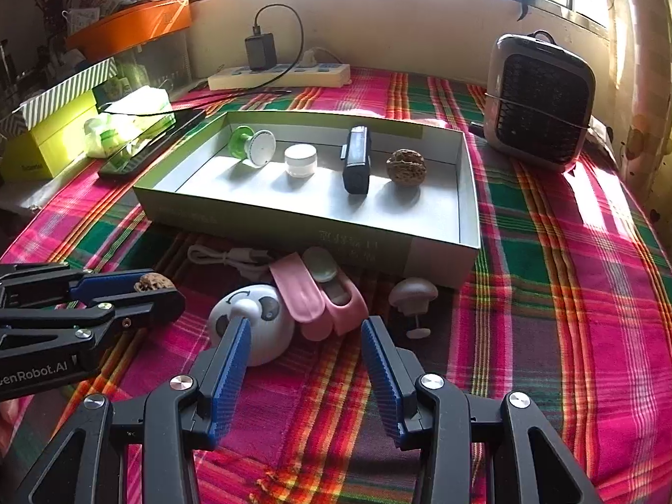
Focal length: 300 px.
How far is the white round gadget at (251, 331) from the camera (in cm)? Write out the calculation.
Physical span: about 3.8 cm
Endpoints: (231, 293), (267, 361)
Apparent span = sqrt((267 - 231)^2 + (361 - 293)^2) = 77 px
Depth = focal length * physical span / apparent span = 300 * 3.8 / 77 = 14.8 cm
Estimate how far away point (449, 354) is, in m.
0.135
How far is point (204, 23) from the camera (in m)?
0.504
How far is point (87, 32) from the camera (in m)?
0.359
